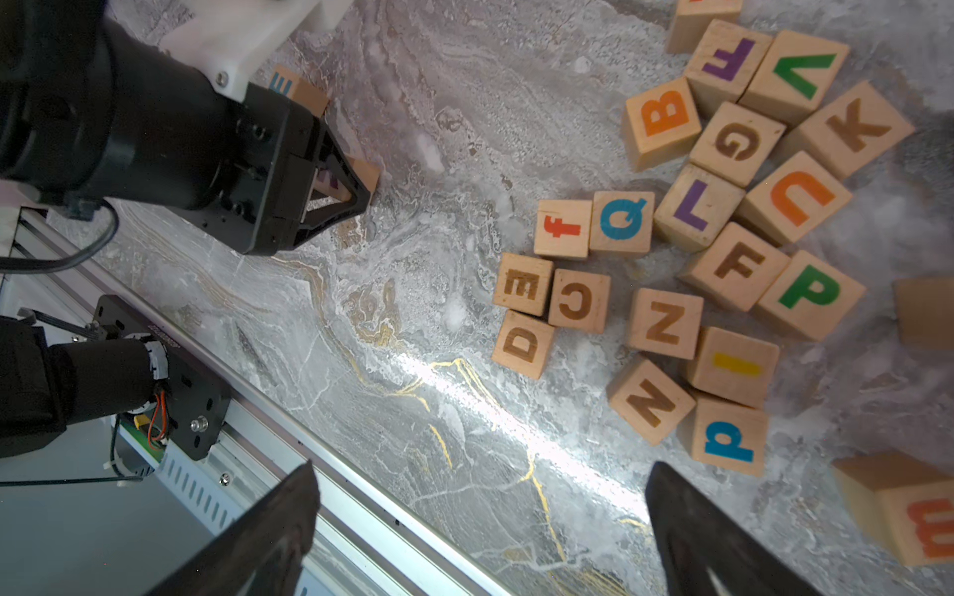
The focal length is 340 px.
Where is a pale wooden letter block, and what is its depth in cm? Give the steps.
Location: (651, 402)
Edge pixels: (627, 421), (669, 377)
Span in the image = sqrt((669 - 627)**2 + (421 - 377)**2) = 61 px
Physical span ~ 3.0 cm
Depth = focal length * physical span / span in the image = 340 * 3.0 / 61 = 16.7 cm
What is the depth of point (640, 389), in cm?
17.2
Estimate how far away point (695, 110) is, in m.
0.168
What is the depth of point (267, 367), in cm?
28.9
